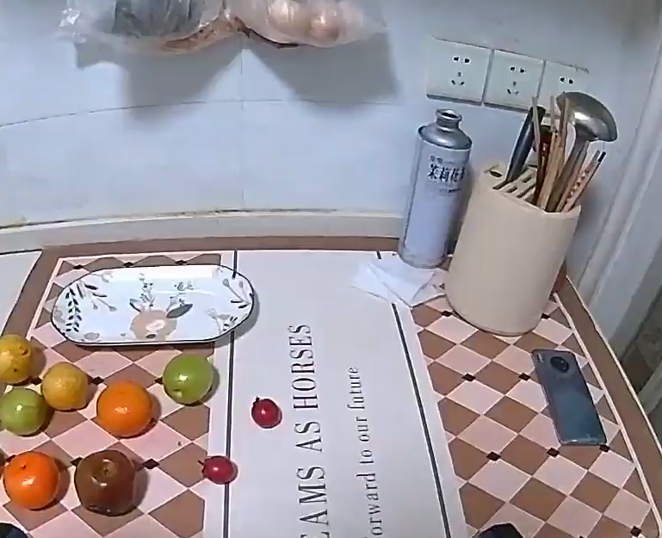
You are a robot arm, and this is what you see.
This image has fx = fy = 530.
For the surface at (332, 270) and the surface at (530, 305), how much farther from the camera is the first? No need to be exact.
0.11 m
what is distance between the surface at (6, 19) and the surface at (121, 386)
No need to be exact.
0.54 m
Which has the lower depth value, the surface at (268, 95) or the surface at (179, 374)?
the surface at (179, 374)
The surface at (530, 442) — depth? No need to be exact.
0.59 m
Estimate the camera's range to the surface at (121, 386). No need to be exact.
0.54 m
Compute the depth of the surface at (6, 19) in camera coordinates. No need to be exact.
0.58 m
